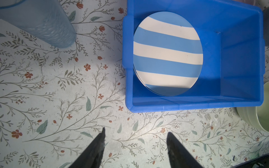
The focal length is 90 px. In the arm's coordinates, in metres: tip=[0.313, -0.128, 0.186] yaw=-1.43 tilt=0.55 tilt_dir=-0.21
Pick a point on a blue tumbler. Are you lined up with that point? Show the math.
Blue tumbler: pixel (43, 24)
Going straight down, the gripper lands at: (120, 106)
Error right in the picture ≈ -0.123 m
Error up in the picture ≈ 0.137 m
Picture right, in the arm's axes = (cos(yaw), sin(yaw)) = (cos(-1.43), sin(-1.43)) = (0.140, -0.990)
Picture up, in the arm's axes = (-sin(yaw), cos(yaw)) = (0.990, 0.140)
Move = error right * picture right + error up * picture up = -0.123 * (0.140, -0.990) + 0.137 * (0.990, 0.140) = (0.118, 0.141) m
New position = tip + move = (0.313, -0.128) + (0.118, 0.141) = (0.431, 0.013) m
Length of the move = sqrt(0.118^2 + 0.141^2) = 0.184 m
Lined up (within 0.02 m)? 0.184 >= 0.02, so no
